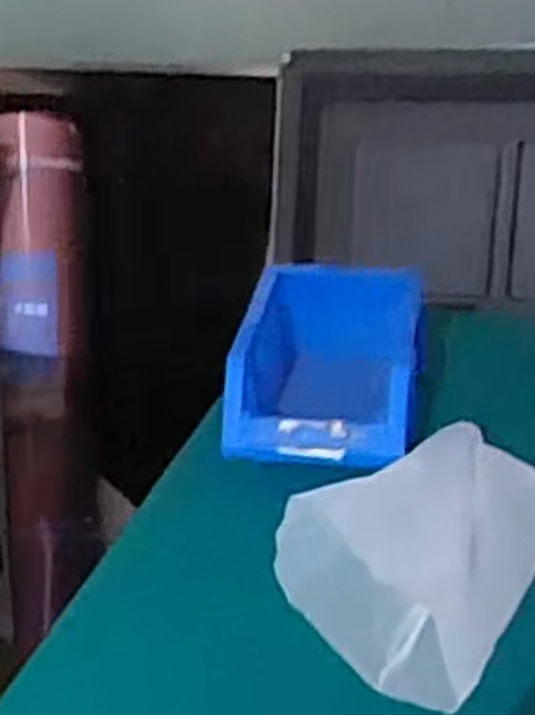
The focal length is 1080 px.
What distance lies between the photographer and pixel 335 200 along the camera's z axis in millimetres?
1128

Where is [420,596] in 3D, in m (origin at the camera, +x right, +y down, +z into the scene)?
(0.083, 0.130, 0.582)

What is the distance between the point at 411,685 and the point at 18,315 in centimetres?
91.2

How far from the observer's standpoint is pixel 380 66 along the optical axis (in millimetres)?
1116

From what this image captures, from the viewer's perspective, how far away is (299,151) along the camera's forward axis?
1.144m

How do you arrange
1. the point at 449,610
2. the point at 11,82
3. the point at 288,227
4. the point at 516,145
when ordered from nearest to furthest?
the point at 449,610, the point at 516,145, the point at 288,227, the point at 11,82

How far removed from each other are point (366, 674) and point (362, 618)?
3.1cm

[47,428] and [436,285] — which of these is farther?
[47,428]

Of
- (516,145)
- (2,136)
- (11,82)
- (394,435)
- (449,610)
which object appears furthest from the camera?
(11,82)

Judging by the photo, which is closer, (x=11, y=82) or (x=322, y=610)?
(x=322, y=610)

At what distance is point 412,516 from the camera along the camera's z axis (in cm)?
61.9

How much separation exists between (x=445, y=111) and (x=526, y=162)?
113 mm

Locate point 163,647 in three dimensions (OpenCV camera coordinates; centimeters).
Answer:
(-5.9, 16.4, 60.3)

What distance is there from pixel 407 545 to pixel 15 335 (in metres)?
0.866

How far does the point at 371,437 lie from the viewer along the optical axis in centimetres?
68.4

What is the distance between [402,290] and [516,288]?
328mm

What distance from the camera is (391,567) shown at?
593 millimetres

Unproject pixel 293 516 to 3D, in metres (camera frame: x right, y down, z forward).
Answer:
(0.015, 0.091, 0.614)

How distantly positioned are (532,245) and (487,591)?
50.1 cm

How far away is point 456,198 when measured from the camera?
1.093 meters

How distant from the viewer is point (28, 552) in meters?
1.382

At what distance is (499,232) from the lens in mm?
1052

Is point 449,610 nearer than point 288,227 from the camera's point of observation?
Yes
